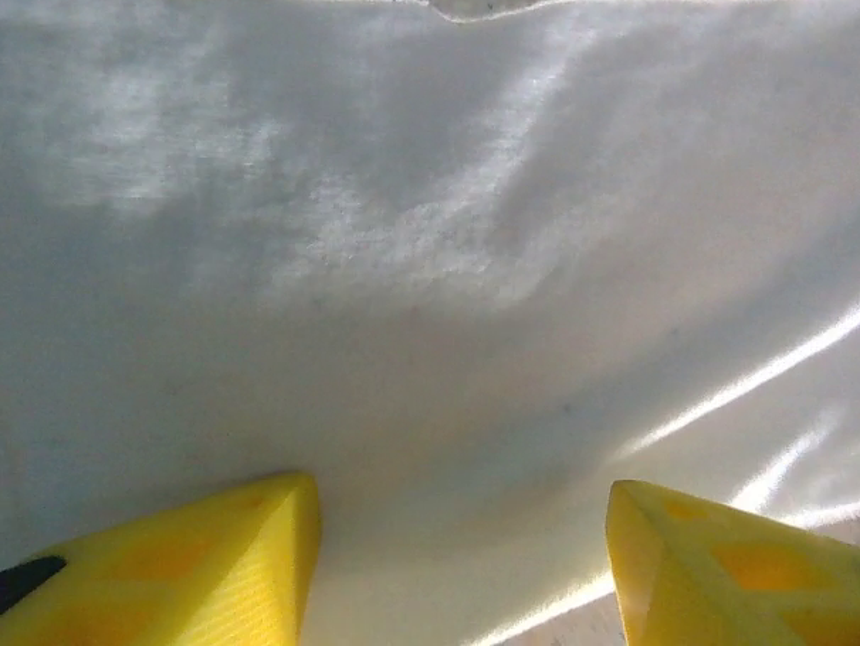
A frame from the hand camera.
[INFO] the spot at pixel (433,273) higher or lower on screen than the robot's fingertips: higher
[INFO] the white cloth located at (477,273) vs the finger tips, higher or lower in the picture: higher
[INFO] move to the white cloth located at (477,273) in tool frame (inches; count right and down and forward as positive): [+0.1, -1.3, +0.8]
